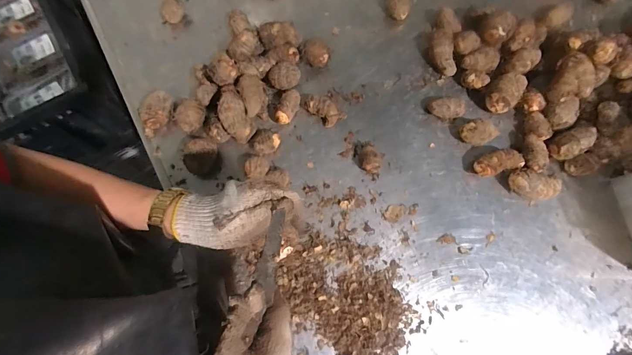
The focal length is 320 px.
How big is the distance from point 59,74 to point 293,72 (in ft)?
1.619

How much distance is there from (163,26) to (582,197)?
858 mm

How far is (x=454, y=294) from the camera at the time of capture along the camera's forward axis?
0.510 m

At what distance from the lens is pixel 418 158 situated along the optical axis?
0.571m

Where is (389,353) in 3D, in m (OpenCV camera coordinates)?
(0.112, 0.268, 0.487)

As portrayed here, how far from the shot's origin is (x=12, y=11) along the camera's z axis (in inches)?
28.24

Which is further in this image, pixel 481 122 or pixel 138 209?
pixel 481 122

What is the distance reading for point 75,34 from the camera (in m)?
0.770

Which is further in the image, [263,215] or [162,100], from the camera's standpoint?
[162,100]

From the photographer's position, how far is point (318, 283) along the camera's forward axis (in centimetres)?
51.0

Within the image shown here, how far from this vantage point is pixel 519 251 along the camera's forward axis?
525 millimetres

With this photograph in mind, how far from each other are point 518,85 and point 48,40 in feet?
3.175

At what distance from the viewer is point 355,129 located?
591 millimetres

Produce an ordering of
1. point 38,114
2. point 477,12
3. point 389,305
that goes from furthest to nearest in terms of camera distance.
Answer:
point 477,12
point 38,114
point 389,305

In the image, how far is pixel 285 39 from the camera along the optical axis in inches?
23.08

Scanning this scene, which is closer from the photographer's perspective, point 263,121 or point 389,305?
point 389,305

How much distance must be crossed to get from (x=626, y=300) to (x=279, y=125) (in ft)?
2.120

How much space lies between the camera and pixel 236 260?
0.529 metres

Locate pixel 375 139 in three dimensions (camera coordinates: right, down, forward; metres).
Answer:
(0.110, -0.069, 0.584)

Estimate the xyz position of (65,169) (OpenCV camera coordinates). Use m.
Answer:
(-0.261, -0.008, 0.334)

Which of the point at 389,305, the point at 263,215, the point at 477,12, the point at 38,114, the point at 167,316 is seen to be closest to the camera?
the point at 167,316

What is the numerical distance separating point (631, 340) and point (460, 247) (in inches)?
11.31

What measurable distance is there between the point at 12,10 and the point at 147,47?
36.6cm
